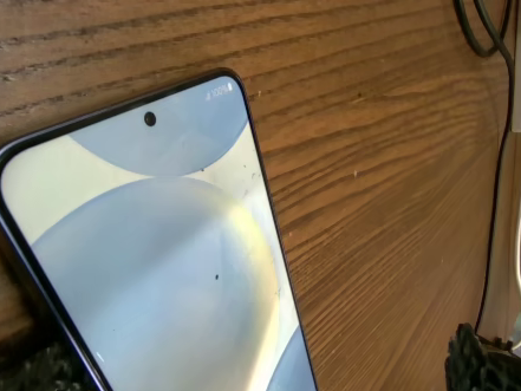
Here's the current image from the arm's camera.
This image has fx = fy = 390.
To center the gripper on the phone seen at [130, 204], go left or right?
left
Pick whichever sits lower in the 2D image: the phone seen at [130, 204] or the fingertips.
the fingertips
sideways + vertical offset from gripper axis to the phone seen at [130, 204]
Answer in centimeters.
3.5 cm to the left, 3.2 cm up
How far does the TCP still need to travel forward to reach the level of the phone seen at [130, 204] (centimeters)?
1.7 cm
